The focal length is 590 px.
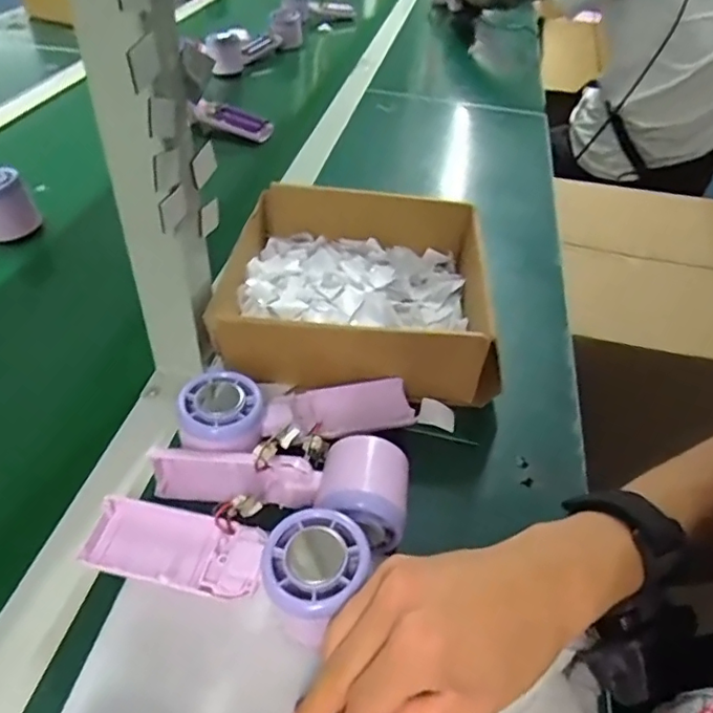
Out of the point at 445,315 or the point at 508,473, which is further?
the point at 445,315

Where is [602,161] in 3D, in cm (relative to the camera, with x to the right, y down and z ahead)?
(47.5, -37.6, 114.3)

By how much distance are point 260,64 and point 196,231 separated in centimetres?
75.9

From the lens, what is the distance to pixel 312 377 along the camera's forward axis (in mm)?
461

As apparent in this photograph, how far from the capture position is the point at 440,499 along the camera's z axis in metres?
0.408

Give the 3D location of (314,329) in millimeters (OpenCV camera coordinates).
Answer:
(-30, -19, 421)

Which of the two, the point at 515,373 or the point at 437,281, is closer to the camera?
the point at 515,373

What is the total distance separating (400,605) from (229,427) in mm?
175

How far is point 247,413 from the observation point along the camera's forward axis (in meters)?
0.389

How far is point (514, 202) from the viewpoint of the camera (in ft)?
2.290

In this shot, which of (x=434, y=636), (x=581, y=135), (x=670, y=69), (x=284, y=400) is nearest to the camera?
(x=434, y=636)

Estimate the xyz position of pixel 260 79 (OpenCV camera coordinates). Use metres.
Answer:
(-0.170, -0.491, 1.047)

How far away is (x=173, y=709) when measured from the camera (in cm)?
29.9

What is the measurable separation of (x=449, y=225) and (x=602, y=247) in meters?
0.335

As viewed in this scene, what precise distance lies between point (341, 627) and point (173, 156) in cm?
27.9

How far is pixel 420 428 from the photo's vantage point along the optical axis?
449 mm

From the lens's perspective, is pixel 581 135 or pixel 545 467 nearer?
pixel 545 467

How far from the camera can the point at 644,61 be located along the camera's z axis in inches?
45.15

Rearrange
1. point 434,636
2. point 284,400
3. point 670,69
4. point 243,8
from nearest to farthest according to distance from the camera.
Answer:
point 434,636 < point 284,400 < point 670,69 < point 243,8

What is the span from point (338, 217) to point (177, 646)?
39.5cm

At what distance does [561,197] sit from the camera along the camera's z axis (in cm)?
86.4

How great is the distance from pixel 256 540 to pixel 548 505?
204 millimetres

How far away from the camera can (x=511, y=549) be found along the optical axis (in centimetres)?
29.1
